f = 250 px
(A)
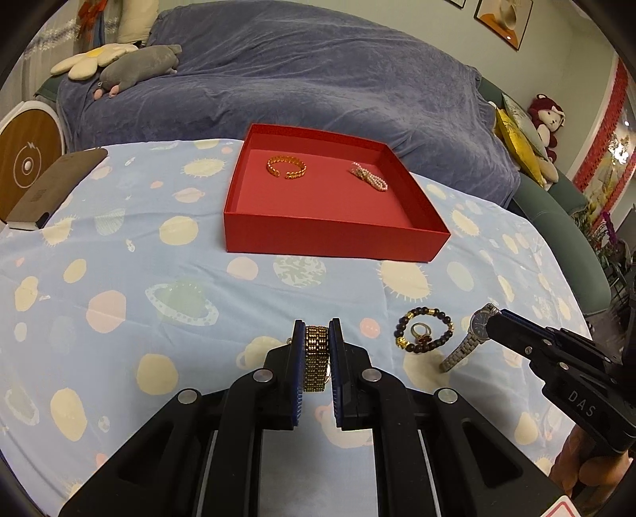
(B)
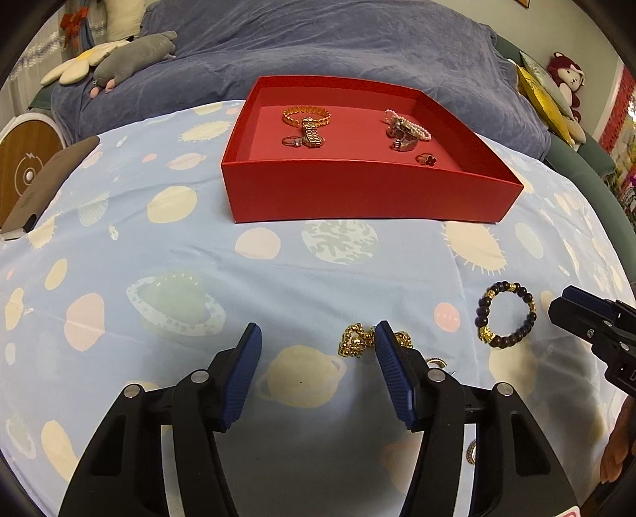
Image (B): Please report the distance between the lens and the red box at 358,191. approx. 15.2 cm
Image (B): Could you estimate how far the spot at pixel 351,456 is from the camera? approx. 9.1 cm
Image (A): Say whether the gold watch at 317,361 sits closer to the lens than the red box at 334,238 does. yes
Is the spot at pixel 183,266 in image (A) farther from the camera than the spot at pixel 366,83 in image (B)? no
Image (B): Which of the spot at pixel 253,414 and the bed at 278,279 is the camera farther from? the bed at 278,279
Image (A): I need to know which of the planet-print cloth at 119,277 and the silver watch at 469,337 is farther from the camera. the planet-print cloth
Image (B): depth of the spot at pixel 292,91 approx. 27.4 cm
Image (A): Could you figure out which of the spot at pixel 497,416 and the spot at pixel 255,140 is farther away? the spot at pixel 255,140
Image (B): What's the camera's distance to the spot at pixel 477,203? approx. 16.8 cm
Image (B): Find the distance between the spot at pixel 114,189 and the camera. approx. 17.7 cm
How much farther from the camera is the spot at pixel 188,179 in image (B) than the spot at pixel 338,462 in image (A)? 5.3 cm
